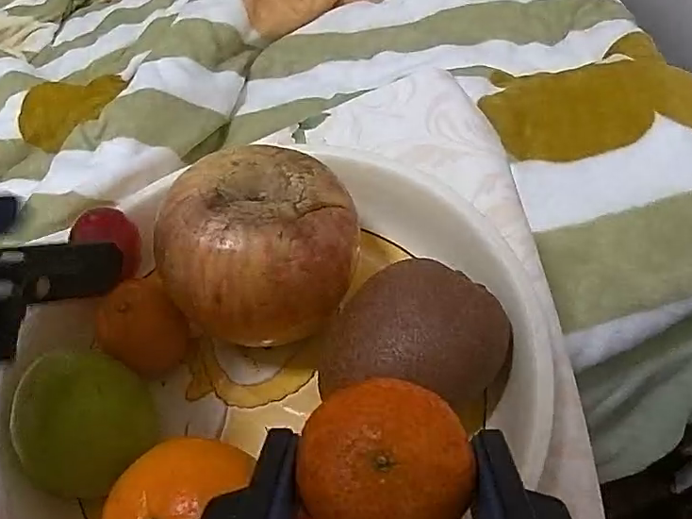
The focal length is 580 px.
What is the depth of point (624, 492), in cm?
66.1
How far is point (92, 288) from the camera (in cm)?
15.2
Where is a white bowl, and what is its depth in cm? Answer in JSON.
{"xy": [403, 206], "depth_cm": 22.0}
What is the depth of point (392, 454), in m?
0.099
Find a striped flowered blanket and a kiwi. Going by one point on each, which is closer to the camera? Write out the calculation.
Striped flowered blanket: at (115, 60), depth ≈ 68.4 cm
Kiwi: at (419, 320), depth ≈ 17.1 cm
Depths: 17.1 < 68.4
Answer: kiwi
